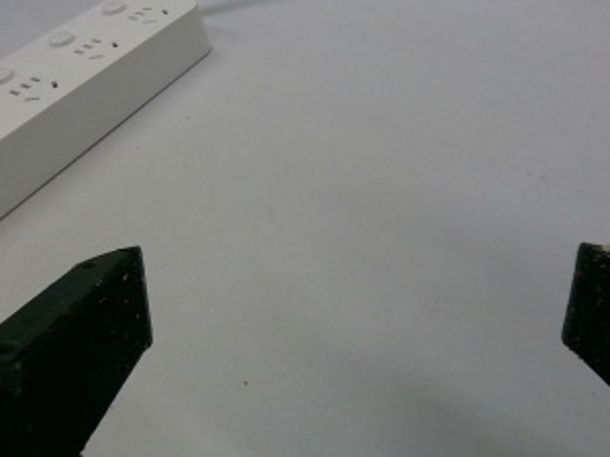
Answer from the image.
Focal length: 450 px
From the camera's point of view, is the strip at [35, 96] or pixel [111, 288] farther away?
Looks like the strip at [35, 96].
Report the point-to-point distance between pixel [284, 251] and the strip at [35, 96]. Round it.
Somewhere around 15 centimetres.
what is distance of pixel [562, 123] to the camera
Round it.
Roughly 21 centimetres.
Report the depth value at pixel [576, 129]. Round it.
Maybe 20 centimetres.
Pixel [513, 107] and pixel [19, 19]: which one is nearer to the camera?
Pixel [513, 107] is closest.
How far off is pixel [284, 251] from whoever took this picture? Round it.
18 centimetres.
